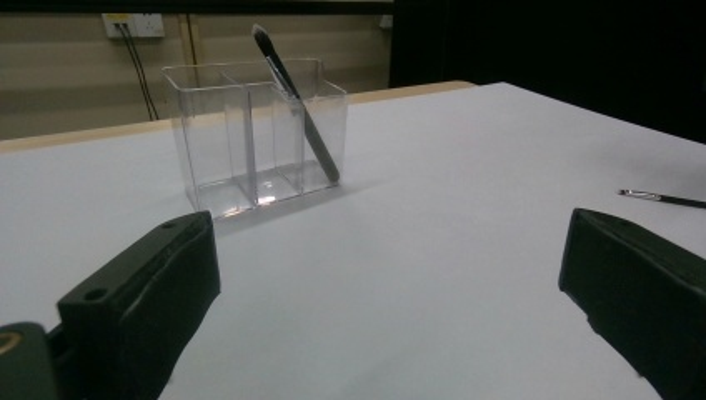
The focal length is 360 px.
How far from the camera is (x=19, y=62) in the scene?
1054mm

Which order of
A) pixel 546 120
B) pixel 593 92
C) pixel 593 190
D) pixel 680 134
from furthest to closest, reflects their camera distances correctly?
pixel 593 92 > pixel 680 134 > pixel 546 120 > pixel 593 190

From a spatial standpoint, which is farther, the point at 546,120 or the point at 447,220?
the point at 546,120

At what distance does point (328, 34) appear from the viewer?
1.652 metres

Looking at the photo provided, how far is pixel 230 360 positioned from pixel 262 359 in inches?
0.61

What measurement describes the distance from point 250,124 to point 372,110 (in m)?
0.289

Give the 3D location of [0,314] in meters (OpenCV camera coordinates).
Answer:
(-0.191, 0.062, 0.195)

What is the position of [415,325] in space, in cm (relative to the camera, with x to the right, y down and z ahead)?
(3.6, 7.2, 20.8)

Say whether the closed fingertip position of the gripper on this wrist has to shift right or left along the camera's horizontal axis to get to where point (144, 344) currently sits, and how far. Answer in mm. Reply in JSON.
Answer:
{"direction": "left", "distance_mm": 45}

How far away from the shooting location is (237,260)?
24.3 centimetres

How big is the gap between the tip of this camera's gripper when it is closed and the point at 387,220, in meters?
0.181

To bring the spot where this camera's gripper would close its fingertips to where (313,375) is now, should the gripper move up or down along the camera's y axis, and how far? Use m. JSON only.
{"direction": "down", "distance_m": 0.080}

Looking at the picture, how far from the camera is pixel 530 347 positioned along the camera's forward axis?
202 mm

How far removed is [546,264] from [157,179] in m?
0.328

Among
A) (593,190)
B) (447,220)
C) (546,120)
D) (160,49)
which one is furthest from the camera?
(160,49)

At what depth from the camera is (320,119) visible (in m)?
0.285

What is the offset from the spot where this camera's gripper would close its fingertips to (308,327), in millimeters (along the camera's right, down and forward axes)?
(-35, 64, 89)

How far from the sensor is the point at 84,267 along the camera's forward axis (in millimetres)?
227

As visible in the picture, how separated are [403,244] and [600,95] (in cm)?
103.9

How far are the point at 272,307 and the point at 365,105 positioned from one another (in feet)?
1.256

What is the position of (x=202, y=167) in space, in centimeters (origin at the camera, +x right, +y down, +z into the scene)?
(-10.5, -2.3, 25.1)

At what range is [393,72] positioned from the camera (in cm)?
148.0

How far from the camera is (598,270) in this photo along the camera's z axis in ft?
0.241

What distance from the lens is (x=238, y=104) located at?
24.2 cm

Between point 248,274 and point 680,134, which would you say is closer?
point 248,274

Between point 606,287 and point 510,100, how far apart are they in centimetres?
60.0

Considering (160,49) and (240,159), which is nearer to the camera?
(240,159)
